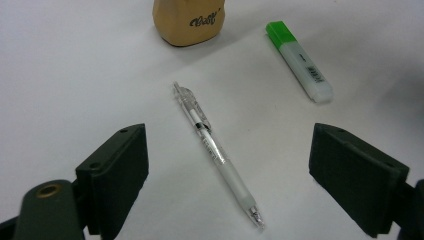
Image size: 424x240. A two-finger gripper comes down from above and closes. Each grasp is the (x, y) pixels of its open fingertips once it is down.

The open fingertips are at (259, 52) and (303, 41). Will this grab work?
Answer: Yes

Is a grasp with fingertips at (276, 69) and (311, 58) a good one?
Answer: Yes

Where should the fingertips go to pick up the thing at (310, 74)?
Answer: [[272, 67], [320, 67]]

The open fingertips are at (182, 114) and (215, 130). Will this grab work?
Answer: No

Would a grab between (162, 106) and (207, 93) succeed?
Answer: No

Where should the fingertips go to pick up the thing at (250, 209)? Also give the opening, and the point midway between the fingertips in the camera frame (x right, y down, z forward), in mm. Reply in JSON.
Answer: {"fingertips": [[185, 161], [241, 141]], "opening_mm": 53, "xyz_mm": [3, 27, 185]}

